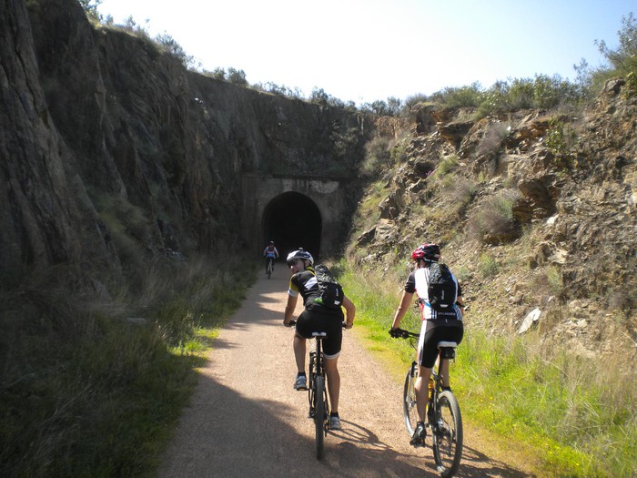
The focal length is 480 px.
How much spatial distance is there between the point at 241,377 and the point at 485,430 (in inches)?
123

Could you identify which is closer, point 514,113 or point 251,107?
point 514,113

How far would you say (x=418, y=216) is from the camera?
636 inches

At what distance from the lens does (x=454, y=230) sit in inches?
513

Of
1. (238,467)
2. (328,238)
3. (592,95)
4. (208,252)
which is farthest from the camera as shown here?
(328,238)

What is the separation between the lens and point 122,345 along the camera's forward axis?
5727mm

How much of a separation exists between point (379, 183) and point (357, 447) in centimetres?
2203

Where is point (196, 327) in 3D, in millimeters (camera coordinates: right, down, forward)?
(-2308, 1664, 9117)

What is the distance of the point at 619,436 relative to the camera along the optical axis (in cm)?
411

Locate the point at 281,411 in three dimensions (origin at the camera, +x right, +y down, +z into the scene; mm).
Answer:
(-397, 1852, 5207)

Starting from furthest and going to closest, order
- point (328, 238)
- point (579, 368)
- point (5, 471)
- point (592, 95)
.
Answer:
point (328, 238) > point (592, 95) > point (579, 368) > point (5, 471)

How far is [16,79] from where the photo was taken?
7.85m

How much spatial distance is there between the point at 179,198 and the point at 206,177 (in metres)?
3.77

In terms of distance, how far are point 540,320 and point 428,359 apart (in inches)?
150

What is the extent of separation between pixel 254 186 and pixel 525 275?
2176 cm

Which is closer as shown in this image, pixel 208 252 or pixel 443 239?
pixel 443 239

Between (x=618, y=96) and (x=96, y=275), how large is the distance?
10249mm

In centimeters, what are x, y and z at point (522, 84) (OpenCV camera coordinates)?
(659, -499, 1560)

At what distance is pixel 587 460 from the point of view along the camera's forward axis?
400 cm

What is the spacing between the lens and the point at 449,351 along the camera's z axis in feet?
13.4

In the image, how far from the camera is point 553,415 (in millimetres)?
4664

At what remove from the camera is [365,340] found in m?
9.11

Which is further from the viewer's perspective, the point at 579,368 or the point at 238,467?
the point at 579,368
